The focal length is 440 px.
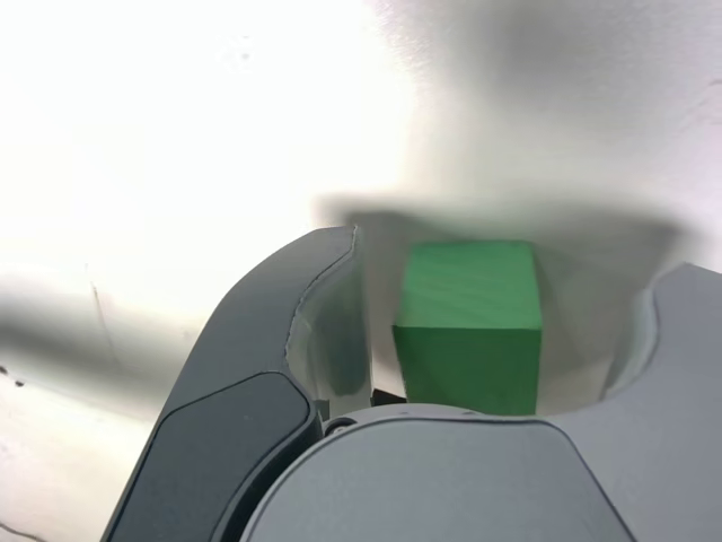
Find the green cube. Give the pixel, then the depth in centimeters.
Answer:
(470, 322), 11.7 centimeters

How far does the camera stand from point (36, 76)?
142mm

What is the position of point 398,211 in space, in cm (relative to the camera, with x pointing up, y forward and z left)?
(2.0, 14.4, -1.3)

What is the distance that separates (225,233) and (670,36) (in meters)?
0.144

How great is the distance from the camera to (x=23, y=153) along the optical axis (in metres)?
0.164

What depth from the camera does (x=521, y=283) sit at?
0.409 feet

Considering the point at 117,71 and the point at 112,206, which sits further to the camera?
the point at 112,206

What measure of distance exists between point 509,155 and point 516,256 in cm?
3.1

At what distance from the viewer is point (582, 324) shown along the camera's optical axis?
15.7 cm

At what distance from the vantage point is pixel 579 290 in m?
0.148

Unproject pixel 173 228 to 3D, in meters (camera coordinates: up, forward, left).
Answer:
(0.017, 0.171, 0.072)

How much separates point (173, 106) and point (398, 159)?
0.240 ft

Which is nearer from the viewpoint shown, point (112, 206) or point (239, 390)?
point (239, 390)

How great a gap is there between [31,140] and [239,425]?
154 millimetres

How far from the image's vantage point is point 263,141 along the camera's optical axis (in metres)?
0.139

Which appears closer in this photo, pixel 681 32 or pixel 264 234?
pixel 681 32

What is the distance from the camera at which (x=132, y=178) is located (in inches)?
6.30

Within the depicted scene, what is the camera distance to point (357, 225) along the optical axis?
0.151m
